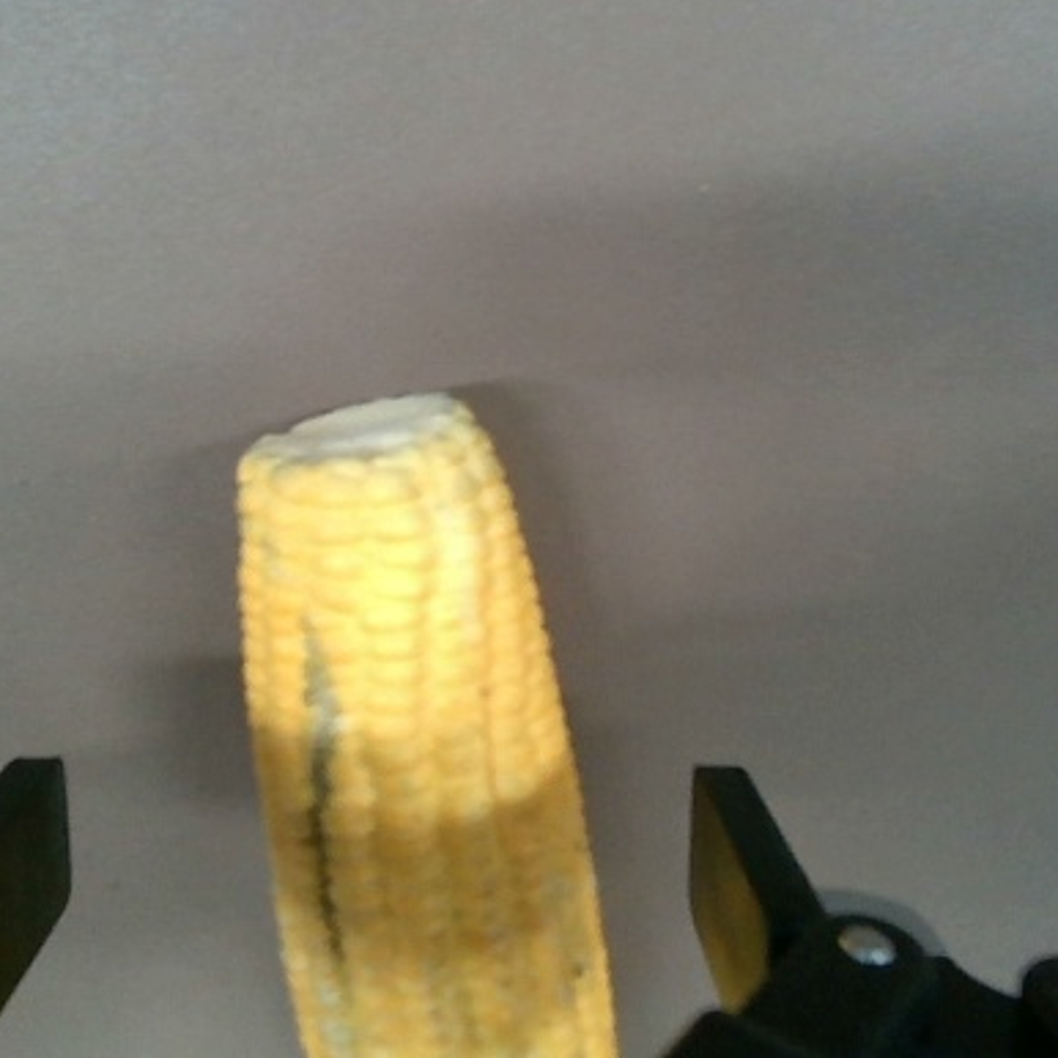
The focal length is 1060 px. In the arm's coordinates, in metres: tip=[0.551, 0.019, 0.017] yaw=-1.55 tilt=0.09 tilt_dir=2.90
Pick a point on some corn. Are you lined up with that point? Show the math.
Corn: at (431, 859)
Where the gripper would land: (389, 790)
Offset right in the image ≈ 0.008 m
Offset up in the image ≈ 0.006 m, ignoring height (the point only appears below the landing spot because of the viewpoint)
Image right, in the arm's axes = (cos(yaw), sin(yaw)) = (cos(-1.55), sin(-1.55)) = (0.021, -1.000)
Image up, in the arm's axes = (-sin(yaw), cos(yaw)) = (1.000, 0.021)
Move = offset right × image right + offset up × image up = 0.008 × (0.021, -1.000) + 0.006 × (1.000, 0.021) = (0.006, -0.008) m
Goal = tip + move = (0.551, 0.019) + (0.006, -0.008) = (0.557, 0.011) m
Length of the move = √(0.006² + (-0.008)²) = 0.010 m
Lined up (within 0.02 m)? 0.010 < 0.02, so yes
